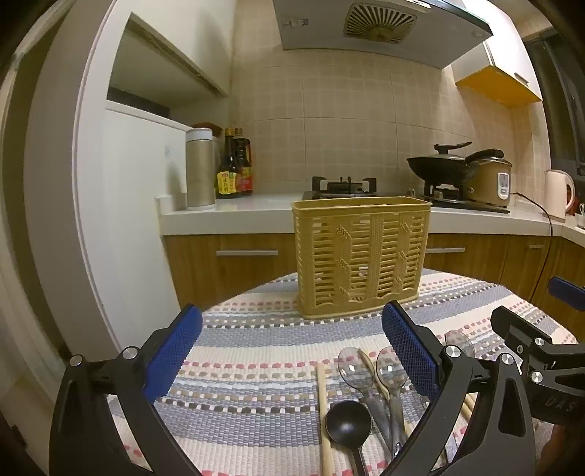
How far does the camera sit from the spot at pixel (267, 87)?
87.6 cm
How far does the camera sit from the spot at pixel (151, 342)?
6.9 cm
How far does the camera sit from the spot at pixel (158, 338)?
7.2 cm
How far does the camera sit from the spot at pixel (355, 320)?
26.7 cm
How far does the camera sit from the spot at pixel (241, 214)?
45.4 cm
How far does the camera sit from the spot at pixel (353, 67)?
81.9 cm
